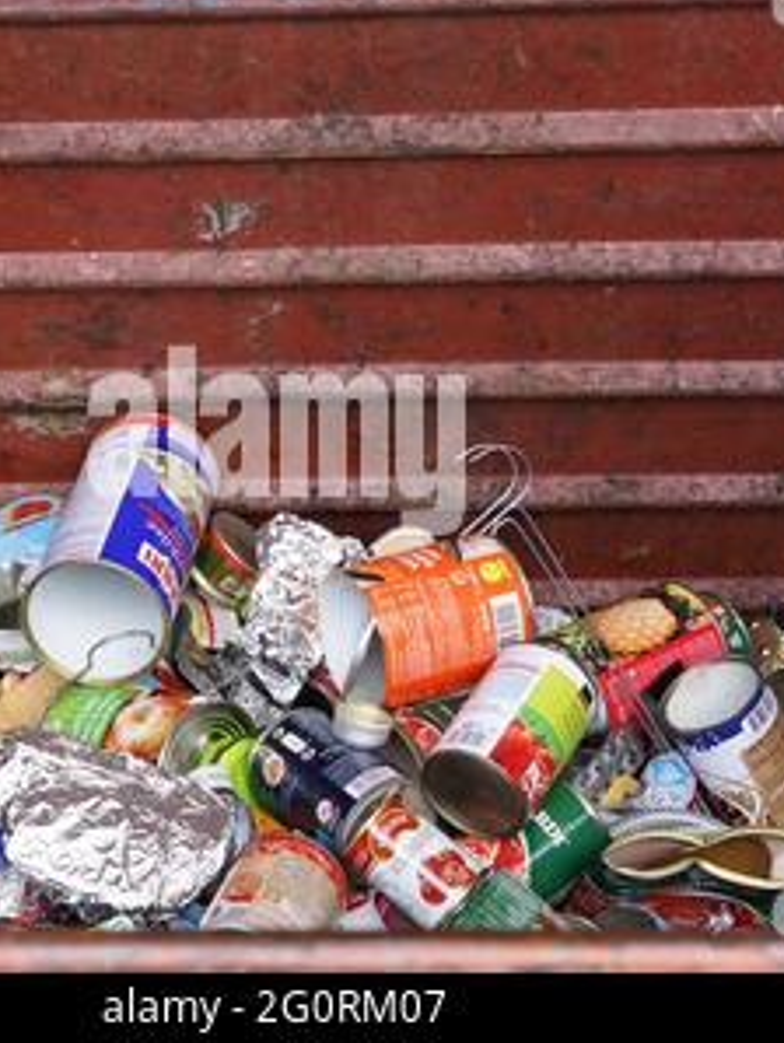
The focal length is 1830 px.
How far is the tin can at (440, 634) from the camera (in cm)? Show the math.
Edges: (319, 626), (534, 626)
Actual size ≈ 33.6 cm
Size in pixels = 534 - 319 = 215 px
Distance = focal length · actual size / size in pixels = 1830 · 33.6 / 215 = 286.0 cm
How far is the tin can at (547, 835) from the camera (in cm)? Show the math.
Edges: (493, 868), (575, 786)
Actual size ≈ 17.3 cm
Size in pixels = √((575 - 493)² + (868 - 786)²) = 116 px
Distance = focal length · actual size / size in pixels = 1830 · 17.3 / 116 = 272.9 cm
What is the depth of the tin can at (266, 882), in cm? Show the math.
Edges: (213, 896), (348, 896)
Actual size ≈ 18.6 cm
Size in pixels = 348 - 213 = 135 px
Distance = focal length · actual size / size in pixels = 1830 · 18.6 / 135 = 252.1 cm
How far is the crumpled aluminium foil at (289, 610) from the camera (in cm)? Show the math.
Edges: (324, 526), (260, 692)
Actual size ≈ 28.9 cm
Size in pixels = √((324 - 260)² + (692 - 526)²) = 178 px
Distance = focal length · actual size / size in pixels = 1830 · 28.9 / 178 = 297.1 cm
